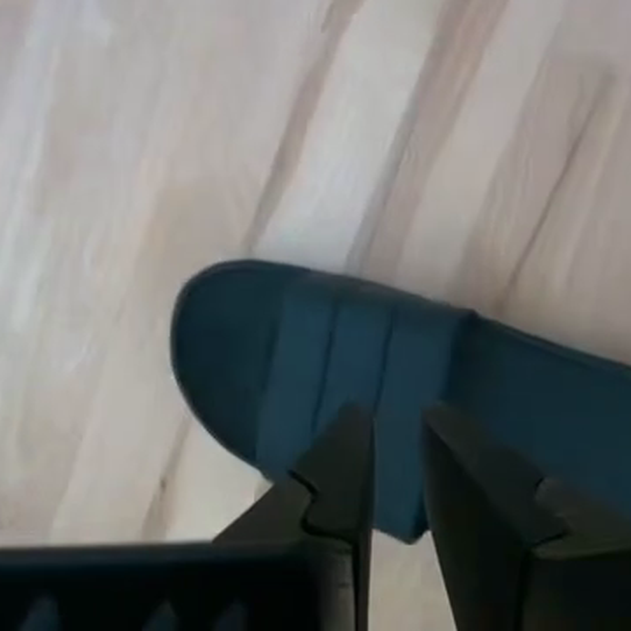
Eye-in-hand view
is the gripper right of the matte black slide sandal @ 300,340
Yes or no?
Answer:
yes
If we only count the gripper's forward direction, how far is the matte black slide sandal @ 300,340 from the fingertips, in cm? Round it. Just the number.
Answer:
10
